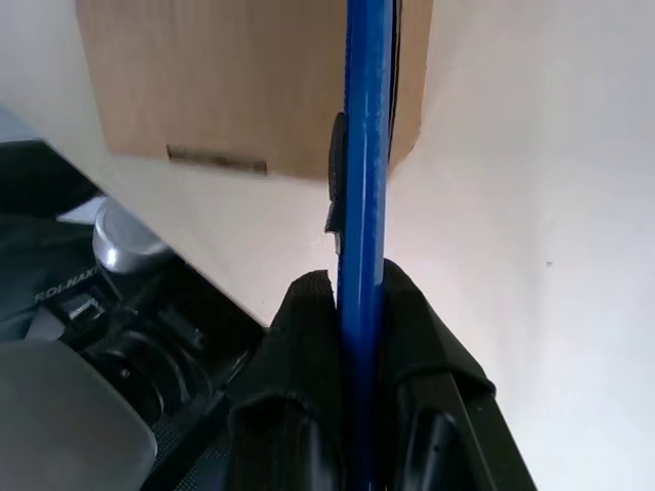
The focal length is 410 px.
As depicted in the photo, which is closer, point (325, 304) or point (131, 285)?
point (325, 304)

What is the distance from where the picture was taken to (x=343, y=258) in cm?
6.8

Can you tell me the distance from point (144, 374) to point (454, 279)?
215mm

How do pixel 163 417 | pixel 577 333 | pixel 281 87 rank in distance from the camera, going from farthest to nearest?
1. pixel 163 417
2. pixel 577 333
3. pixel 281 87

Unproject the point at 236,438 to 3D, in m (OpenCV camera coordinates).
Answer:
(-0.012, 0.027, 0.056)

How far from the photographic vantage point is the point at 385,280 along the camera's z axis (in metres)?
0.076

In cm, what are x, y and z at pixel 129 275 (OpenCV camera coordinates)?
(-16.3, 2.7, 33.8)

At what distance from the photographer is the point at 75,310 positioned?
398 mm

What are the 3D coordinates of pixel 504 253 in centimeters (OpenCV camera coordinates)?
(7.2, 0.4, 16.1)

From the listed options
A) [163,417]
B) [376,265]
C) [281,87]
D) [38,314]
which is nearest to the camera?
[376,265]

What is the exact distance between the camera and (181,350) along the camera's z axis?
0.941 ft

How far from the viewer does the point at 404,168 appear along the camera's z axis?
163mm

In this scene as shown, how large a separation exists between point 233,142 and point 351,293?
0.069 m

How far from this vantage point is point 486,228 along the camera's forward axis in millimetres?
161

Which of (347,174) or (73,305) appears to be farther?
(73,305)

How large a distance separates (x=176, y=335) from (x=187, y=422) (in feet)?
0.217

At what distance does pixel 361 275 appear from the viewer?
66mm

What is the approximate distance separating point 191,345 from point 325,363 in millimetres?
254

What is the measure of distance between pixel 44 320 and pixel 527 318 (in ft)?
1.394

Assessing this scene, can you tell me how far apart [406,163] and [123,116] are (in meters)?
0.104

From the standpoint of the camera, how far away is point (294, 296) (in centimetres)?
7.7

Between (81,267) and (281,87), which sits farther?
(81,267)

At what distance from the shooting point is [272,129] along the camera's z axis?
0.363ft
